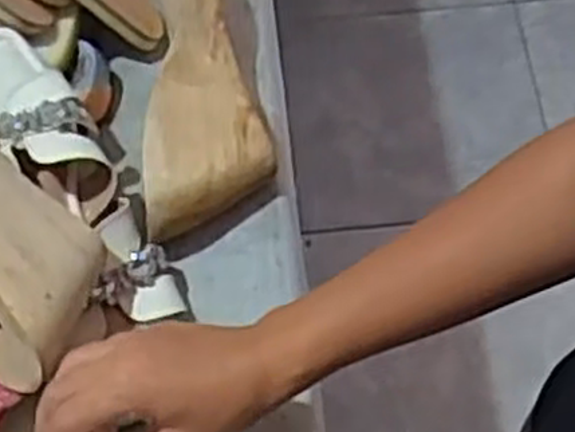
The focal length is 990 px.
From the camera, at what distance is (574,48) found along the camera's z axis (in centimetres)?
164.5

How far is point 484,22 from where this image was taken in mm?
1687

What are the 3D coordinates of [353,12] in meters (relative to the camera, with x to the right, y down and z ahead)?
(0.112, -0.343, 1.708)

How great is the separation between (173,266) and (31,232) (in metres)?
0.119

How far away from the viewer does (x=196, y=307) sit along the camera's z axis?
0.617 metres

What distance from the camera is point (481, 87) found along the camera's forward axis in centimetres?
165.7

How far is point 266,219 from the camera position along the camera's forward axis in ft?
2.088

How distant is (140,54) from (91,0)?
0.053m

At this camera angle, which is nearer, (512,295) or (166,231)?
(512,295)

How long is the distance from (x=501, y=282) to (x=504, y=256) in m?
0.013

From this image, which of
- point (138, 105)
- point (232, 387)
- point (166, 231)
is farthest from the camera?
point (138, 105)

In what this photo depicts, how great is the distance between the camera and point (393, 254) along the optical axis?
472 mm

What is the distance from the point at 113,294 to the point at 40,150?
0.094 metres

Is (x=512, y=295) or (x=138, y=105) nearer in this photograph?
(x=512, y=295)

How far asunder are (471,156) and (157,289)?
107.4cm

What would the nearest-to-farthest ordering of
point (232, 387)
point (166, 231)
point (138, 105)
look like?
1. point (232, 387)
2. point (166, 231)
3. point (138, 105)

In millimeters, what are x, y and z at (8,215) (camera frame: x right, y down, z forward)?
(-149, 0, 529)

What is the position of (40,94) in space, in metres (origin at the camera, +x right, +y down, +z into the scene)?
(-0.149, -0.073, 0.606)

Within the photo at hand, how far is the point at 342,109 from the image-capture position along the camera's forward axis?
1644 mm

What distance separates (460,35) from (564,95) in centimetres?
20.9

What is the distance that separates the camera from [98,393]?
0.456 m

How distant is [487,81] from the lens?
5.453 feet
